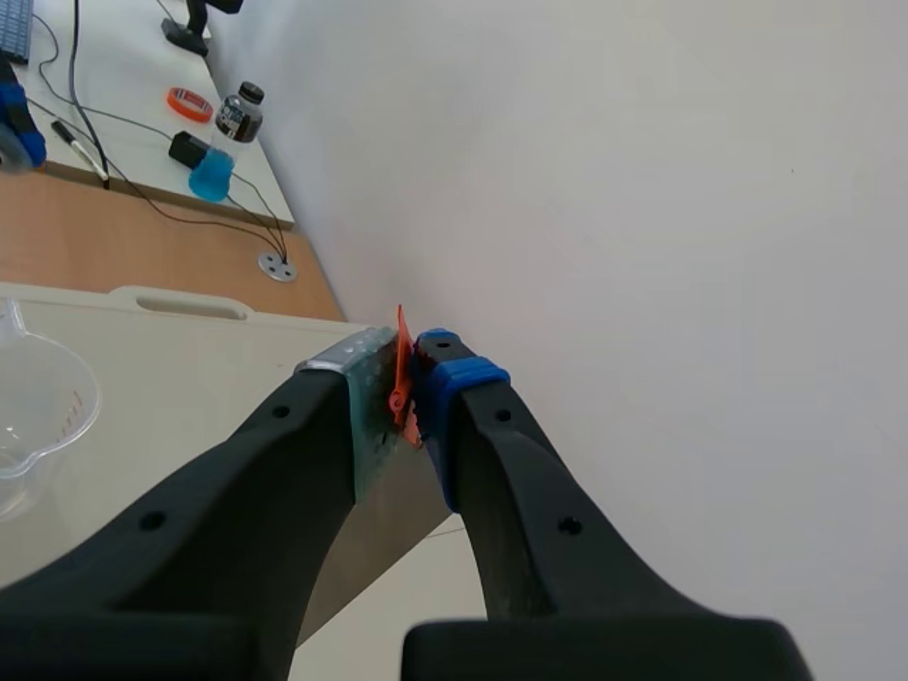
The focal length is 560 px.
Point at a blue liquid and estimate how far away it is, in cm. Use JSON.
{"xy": [209, 180], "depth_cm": 99.5}
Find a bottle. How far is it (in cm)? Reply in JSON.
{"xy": [237, 121], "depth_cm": 92.3}
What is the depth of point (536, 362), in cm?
74.5
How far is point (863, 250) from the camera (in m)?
0.51
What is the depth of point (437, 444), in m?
0.11
